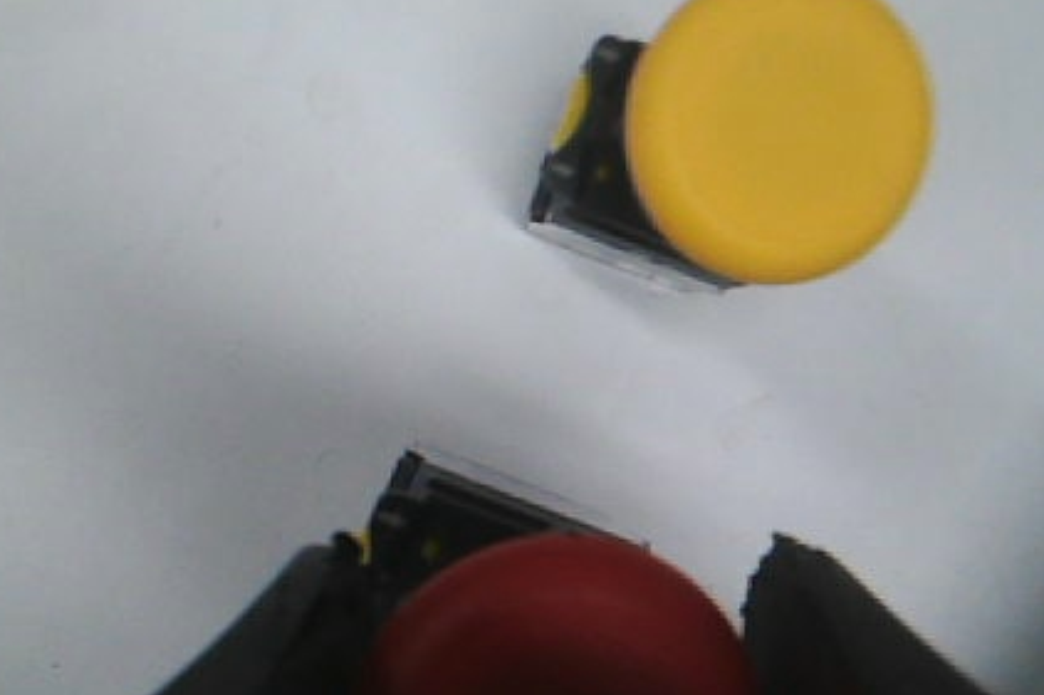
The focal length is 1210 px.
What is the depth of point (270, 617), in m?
0.105
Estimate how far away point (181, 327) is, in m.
0.206
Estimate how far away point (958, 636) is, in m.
0.236
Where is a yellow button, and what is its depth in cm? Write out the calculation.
Location: (775, 100)
Endpoints: (627, 124), (931, 124)
Apparent size = 931 - 627 = 304 px
Physical size: about 3.8 cm
Distance = focal length * physical size / apparent size = 1210 * 3.8 / 304 = 15.1 cm
